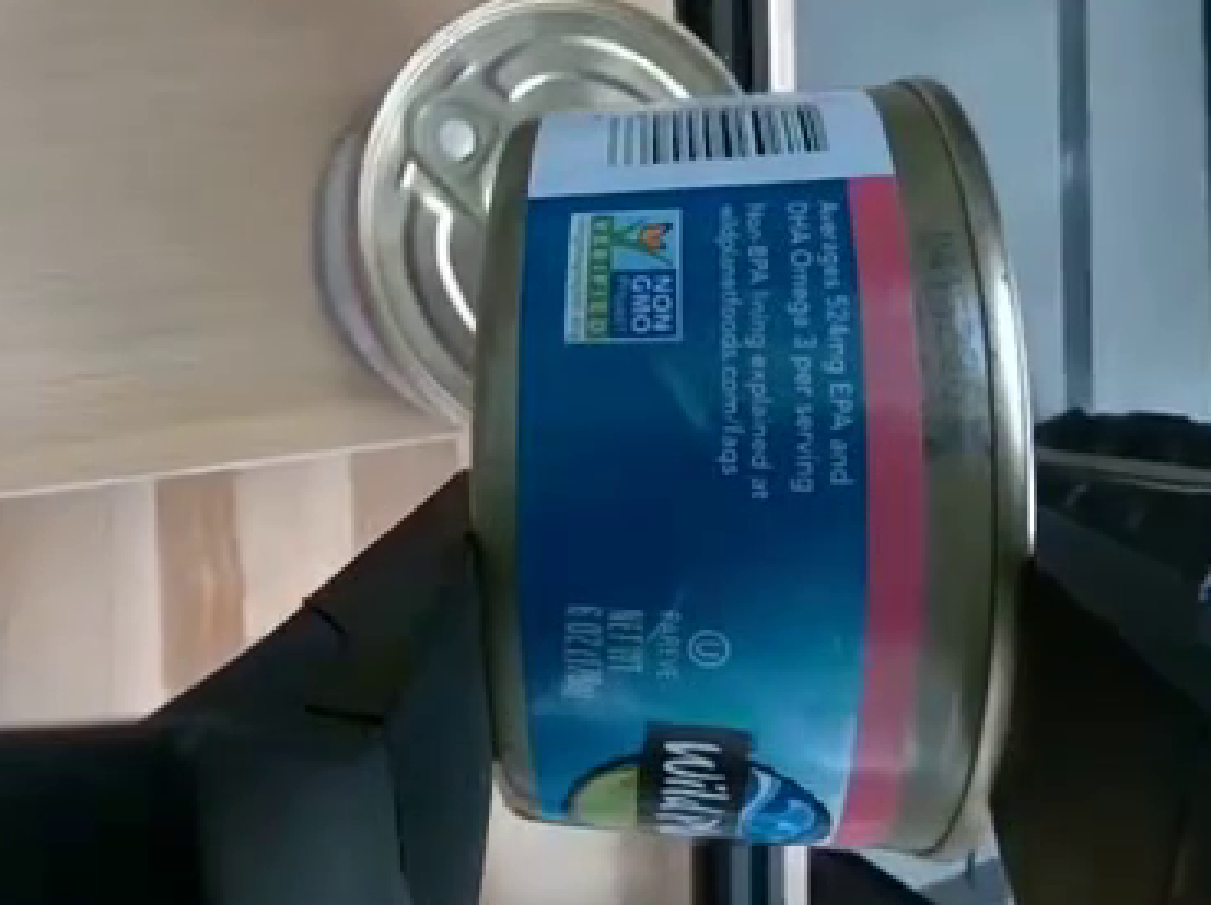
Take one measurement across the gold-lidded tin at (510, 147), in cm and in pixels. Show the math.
Physical span ≈ 8.1 cm
Edges: (352, 342), (627, 4)
Apparent span = √((627 − 352)² + (342 − 4)²) = 436 px
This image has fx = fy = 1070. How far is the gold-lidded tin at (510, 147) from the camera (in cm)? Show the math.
Depth = focal length × physical span ÷ apparent span = 1070 × 8.1 ÷ 436 = 19.9 cm
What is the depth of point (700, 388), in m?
0.09
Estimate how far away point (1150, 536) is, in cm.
131.3
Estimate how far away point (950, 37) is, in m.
1.54
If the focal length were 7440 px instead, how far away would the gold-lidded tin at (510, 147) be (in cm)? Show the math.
Depth = focal length × physical span ÷ apparent span = 7440 × 8.1 ÷ 436 = 138.2 cm
